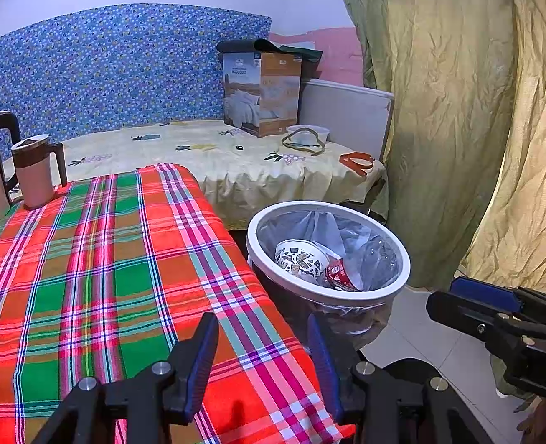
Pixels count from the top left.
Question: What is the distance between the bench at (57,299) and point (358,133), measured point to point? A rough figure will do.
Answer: 133 cm.

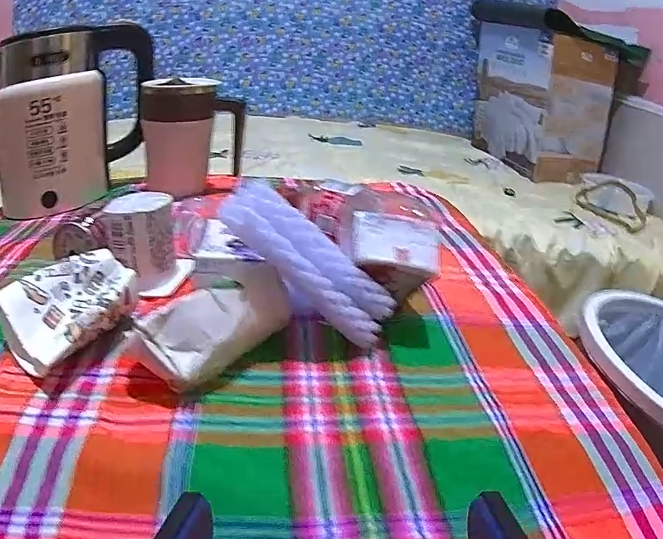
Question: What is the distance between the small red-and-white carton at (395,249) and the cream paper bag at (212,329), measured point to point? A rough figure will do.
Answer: 11 cm.

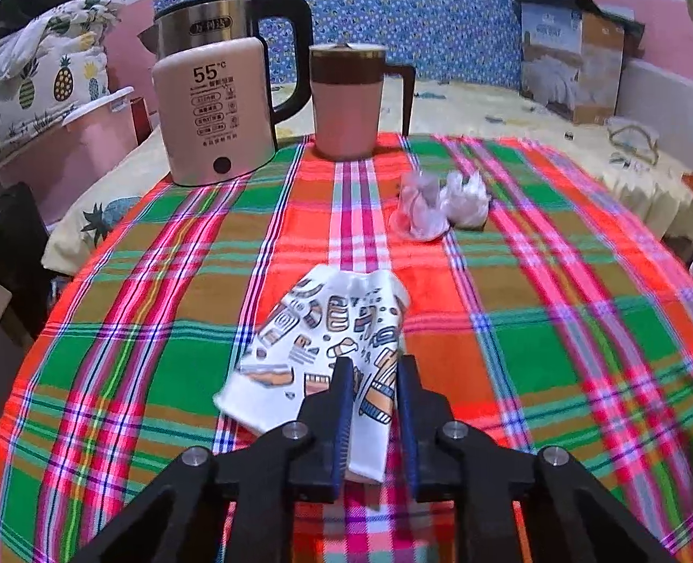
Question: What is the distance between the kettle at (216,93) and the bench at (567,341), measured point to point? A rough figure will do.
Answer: 37 cm.

